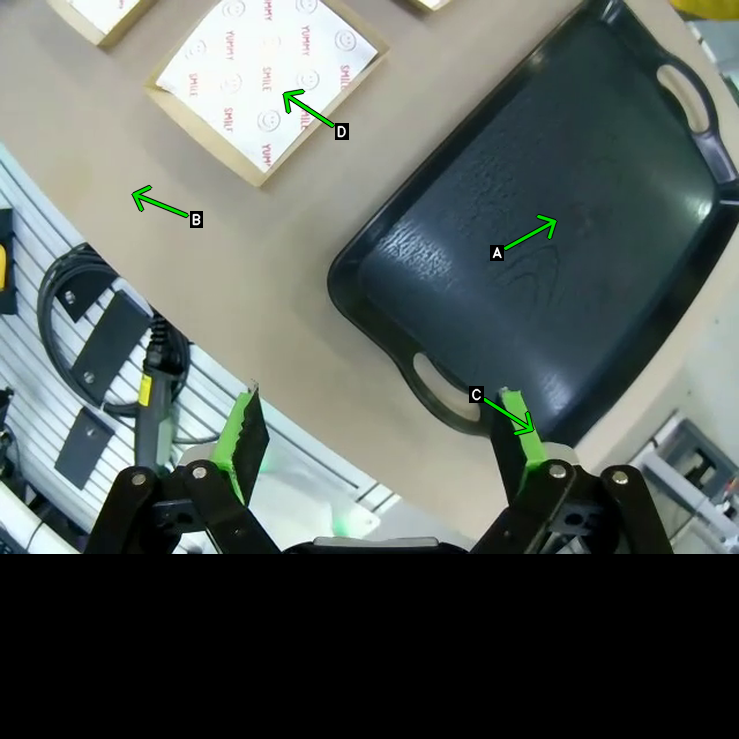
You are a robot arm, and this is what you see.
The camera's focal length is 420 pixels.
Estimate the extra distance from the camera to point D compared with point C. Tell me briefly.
Measured from the camera, point D sits behind point C by 19.3cm.
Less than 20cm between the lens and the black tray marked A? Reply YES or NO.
NO
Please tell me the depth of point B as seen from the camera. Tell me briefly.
Relative to the camera, point B sits at a depth of 30.4cm.
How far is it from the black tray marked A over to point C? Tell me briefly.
From the black tray marked A to point C it is 27.0cm.
